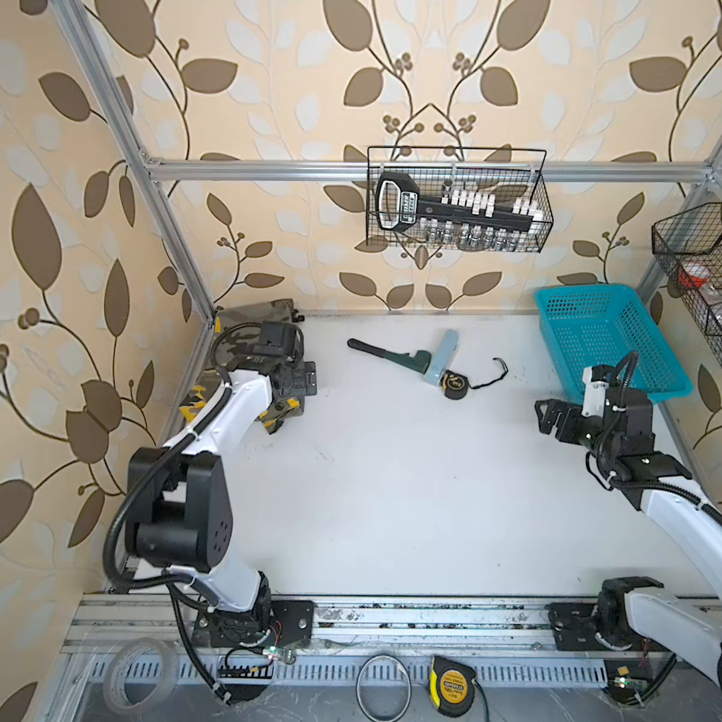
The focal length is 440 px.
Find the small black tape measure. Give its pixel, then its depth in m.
(454, 385), 1.039 m
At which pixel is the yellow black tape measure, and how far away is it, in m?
(450, 686), 0.677 m
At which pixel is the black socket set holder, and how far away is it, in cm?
(399, 206), 86.6 cm
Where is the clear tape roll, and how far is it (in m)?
(140, 676), 0.714 m
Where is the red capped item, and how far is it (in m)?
(695, 275), 0.821 m
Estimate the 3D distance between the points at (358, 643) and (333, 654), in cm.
4.5
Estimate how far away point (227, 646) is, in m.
0.726
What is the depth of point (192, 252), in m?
1.119
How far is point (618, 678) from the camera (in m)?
0.723
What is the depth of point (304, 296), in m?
1.222
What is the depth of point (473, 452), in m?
0.939
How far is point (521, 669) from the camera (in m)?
0.718
